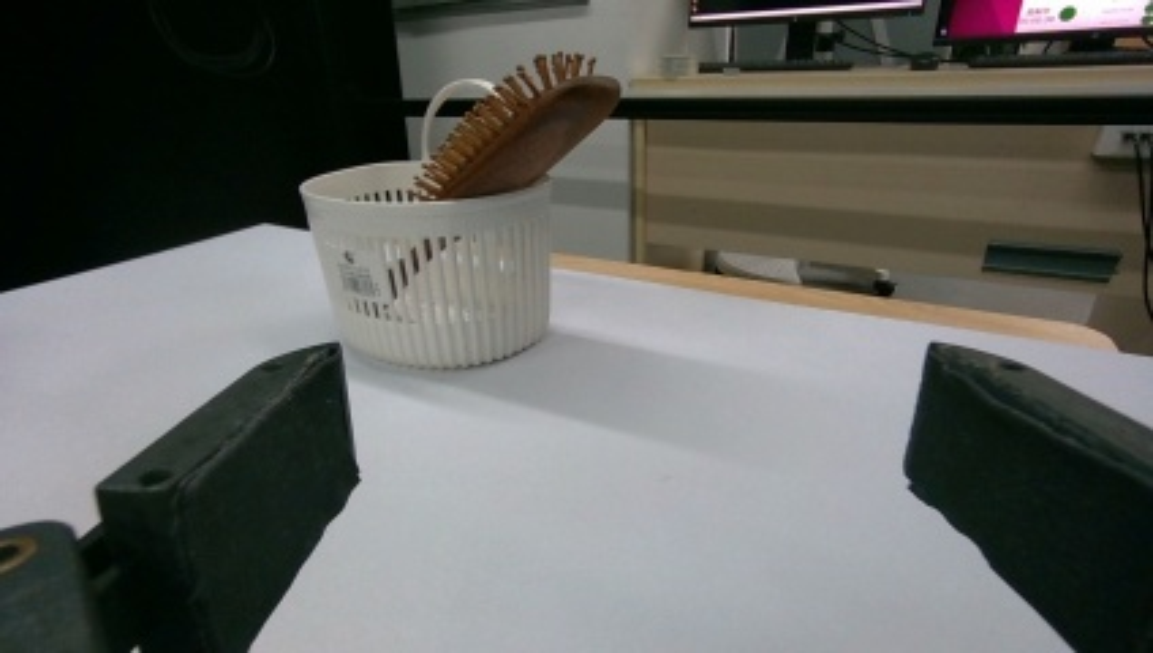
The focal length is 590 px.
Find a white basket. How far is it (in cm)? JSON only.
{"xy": [433, 265], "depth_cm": 31.5}
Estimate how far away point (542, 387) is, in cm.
32.6
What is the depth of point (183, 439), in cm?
6.6
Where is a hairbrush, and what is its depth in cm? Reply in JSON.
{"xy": [523, 129], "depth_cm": 28.4}
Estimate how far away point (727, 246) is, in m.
1.51
